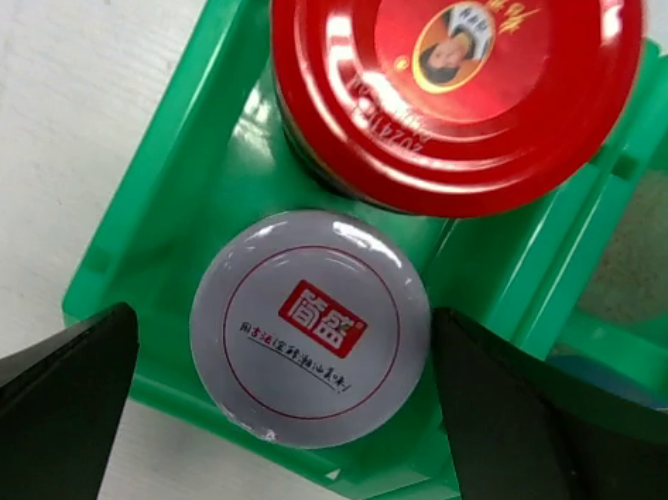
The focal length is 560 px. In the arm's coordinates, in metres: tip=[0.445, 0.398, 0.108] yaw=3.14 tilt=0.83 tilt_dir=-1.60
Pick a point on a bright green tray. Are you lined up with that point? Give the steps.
Bright green tray: at (195, 139)
Spot straight below the gripper: (283, 318)
Gap right in the picture ~ -0.027 m
Gap up in the picture ~ 0.051 m
Picture right, in the arm's axes = (cos(yaw), sin(yaw)) = (cos(3.14), sin(3.14)) = (-1.000, 0.002)
Picture up, in the arm's axes = (-sin(yaw), cos(yaw)) = (-0.002, -1.000)
Move = gap right * picture right + gap up * picture up = -0.027 * (-1.000, 0.002) + 0.051 * (-0.002, -1.000) = (0.027, -0.051) m
Target = tip + move = (0.445, 0.398) + (0.027, -0.051) = (0.472, 0.347) m
Distance to move = sqrt(0.027**2 + (-0.051)**2) = 0.058 m
Lined up (within 0.02 m)? 0.058 >= 0.02, so no
